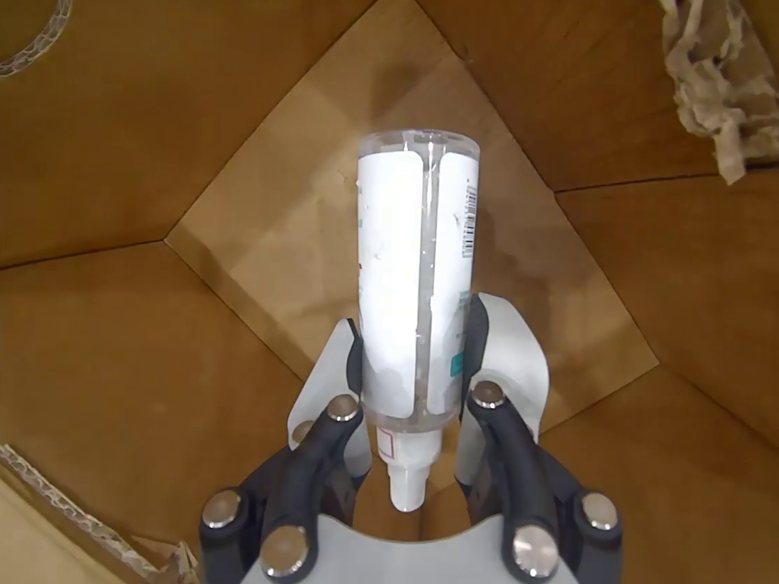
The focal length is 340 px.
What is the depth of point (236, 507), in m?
0.07
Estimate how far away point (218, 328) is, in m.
0.22
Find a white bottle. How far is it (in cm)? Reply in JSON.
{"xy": [419, 180], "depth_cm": 9.2}
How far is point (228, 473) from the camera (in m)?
0.17
